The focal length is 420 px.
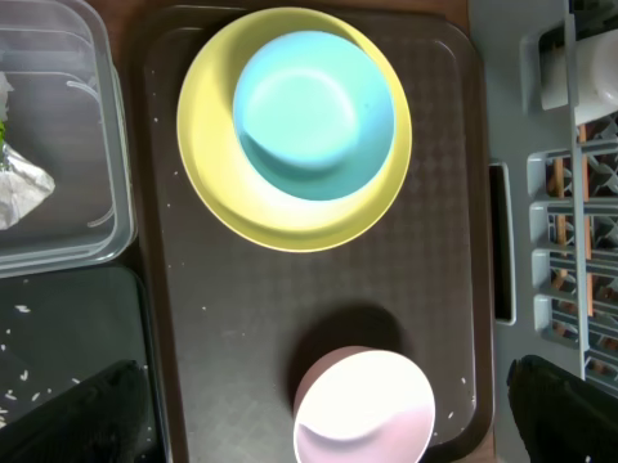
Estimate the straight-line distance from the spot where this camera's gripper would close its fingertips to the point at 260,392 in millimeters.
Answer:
275

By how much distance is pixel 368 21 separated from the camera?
355 mm

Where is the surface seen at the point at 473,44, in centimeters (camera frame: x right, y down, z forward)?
(15.2, -17.3, 37.9)

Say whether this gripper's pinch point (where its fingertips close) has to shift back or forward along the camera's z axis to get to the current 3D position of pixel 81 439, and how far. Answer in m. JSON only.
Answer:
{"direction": "back", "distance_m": 0.022}

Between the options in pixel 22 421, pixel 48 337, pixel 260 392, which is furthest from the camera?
pixel 260 392

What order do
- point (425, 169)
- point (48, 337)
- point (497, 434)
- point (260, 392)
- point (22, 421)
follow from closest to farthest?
point (22, 421) < point (48, 337) < point (260, 392) < point (425, 169) < point (497, 434)

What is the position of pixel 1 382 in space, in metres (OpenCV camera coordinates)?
(-0.215, 0.106, 0.298)

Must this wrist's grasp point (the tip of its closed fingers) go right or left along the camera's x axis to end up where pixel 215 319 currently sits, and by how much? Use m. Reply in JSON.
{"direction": "left", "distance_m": 0.076}

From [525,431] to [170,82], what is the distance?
314 millimetres

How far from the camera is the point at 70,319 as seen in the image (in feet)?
1.011

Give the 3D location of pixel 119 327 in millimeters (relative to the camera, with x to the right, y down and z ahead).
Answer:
(-142, 72, 317)

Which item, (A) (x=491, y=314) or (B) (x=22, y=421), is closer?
(B) (x=22, y=421)

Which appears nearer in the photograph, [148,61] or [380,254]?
[148,61]

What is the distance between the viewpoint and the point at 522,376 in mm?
90

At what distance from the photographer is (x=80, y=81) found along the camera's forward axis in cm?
29.7

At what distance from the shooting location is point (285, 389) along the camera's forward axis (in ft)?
1.159

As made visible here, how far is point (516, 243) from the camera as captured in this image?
36.6 cm

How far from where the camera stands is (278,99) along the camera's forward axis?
1.101ft

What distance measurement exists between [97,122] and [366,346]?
0.280m

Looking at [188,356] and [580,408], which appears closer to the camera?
[580,408]

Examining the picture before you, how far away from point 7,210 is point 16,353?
4.10 inches

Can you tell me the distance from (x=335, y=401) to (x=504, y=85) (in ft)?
1.029

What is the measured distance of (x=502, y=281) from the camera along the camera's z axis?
386 mm

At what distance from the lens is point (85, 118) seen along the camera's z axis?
11.84 inches

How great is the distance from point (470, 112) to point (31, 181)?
1.169 feet

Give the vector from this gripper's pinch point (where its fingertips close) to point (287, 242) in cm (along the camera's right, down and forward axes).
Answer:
(-2.0, -2.5, 24.4)

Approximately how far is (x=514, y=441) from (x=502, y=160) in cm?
26.8
